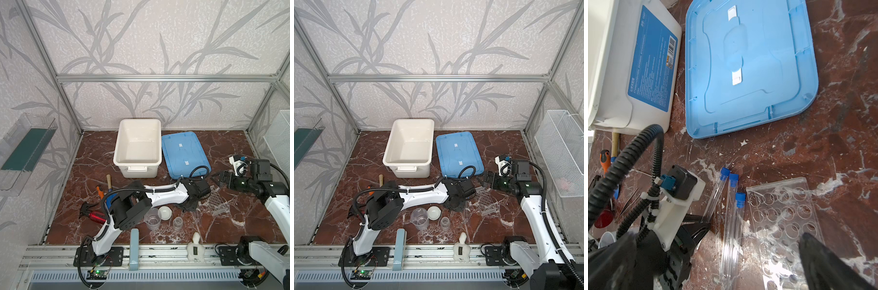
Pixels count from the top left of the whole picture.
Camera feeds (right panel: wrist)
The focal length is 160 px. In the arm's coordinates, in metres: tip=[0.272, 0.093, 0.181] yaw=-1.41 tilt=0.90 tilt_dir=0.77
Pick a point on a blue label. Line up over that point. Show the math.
Blue label: at (652, 63)
Where the gripper would land: (784, 207)
Error right in the picture ≈ -0.227 m
Error up in the picture ≈ 0.275 m
Picture right, in the arm's axes = (cos(yaw), sin(yaw)) = (cos(-1.41), sin(-1.41)) = (0.160, -0.987)
Picture up, in the arm's axes = (-sin(yaw), cos(yaw)) = (0.987, 0.160)
Move = error right × picture right + error up × picture up = -0.227 × (0.160, -0.987) + 0.275 × (0.987, 0.160) = (0.235, 0.268) m
New position = tip + move = (0.272, 0.093) + (0.235, 0.268) = (0.507, 0.361) m
Length of the move = √(0.235² + 0.268²) = 0.356 m
Lined up before the move (within 0.02 m)? 0.356 ≥ 0.02, so no
